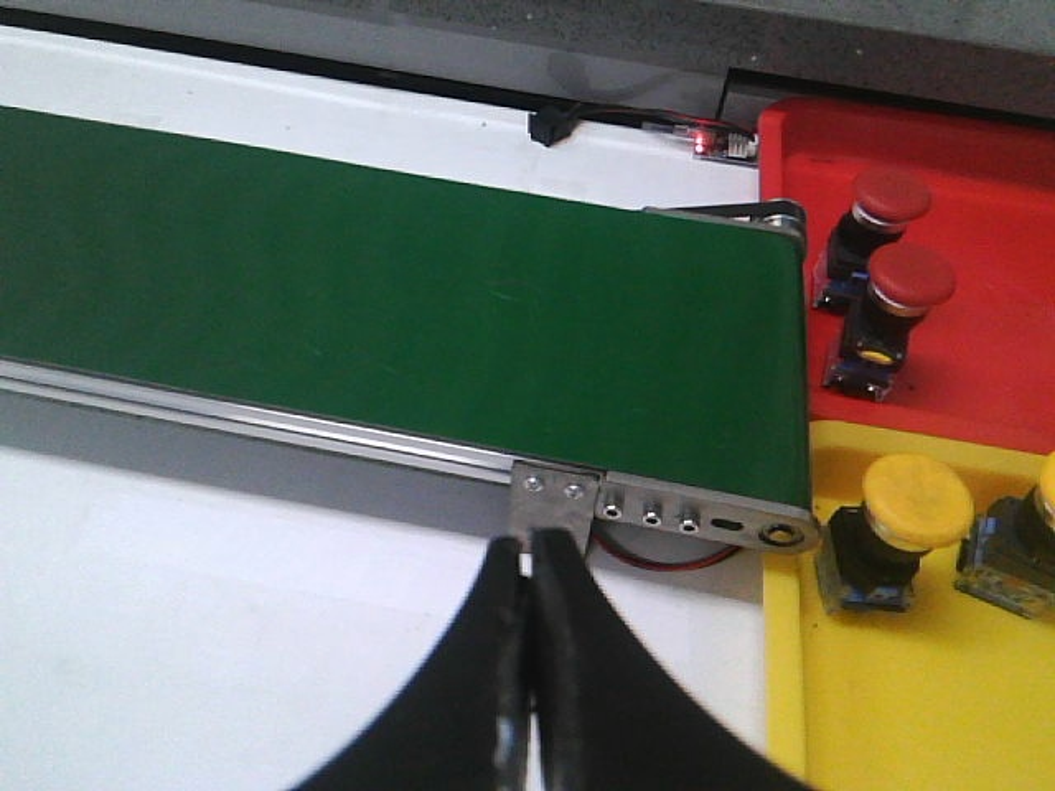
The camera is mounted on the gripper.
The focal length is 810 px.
Question: Relative to the camera, what is the 3D location of the red button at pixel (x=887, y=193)? Give three values in centimeters along the axes x right, y down, z forward.
Answer: (17.4, -9.1, 39.9)

